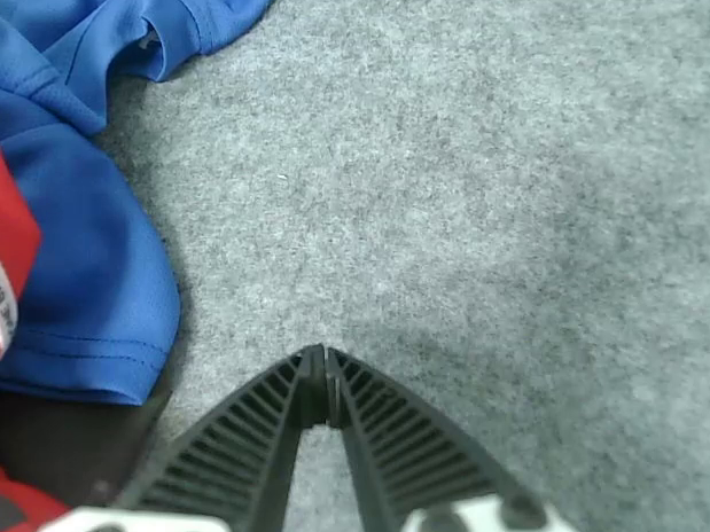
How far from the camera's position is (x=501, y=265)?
0.169 metres

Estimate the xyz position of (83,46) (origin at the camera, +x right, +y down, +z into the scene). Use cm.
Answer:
(-10.1, -8.2, 19.5)

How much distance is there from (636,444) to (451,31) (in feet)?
0.528

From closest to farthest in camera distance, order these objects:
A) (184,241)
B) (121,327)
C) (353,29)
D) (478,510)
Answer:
(478,510) → (121,327) → (184,241) → (353,29)

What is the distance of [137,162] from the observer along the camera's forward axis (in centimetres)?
19.9

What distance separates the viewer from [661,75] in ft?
0.619

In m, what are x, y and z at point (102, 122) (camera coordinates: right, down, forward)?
(-0.087, -0.050, 0.180)

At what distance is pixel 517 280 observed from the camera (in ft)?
0.546

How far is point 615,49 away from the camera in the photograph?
0.641ft

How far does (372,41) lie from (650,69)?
0.105m

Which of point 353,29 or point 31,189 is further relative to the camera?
point 353,29

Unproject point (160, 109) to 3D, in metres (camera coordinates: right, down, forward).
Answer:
(-0.078, -0.062, 0.208)

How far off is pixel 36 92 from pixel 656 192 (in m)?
0.201

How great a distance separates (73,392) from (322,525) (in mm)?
84

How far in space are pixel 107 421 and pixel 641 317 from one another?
0.164 meters

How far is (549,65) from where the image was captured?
0.196 metres

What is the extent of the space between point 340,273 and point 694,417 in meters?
0.112

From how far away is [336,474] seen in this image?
15.0 cm

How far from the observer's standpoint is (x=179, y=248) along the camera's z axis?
0.184 metres

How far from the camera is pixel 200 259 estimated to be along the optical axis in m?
0.182

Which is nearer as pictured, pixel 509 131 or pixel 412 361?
pixel 412 361

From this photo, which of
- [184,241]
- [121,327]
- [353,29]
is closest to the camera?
[121,327]

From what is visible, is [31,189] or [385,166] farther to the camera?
[385,166]
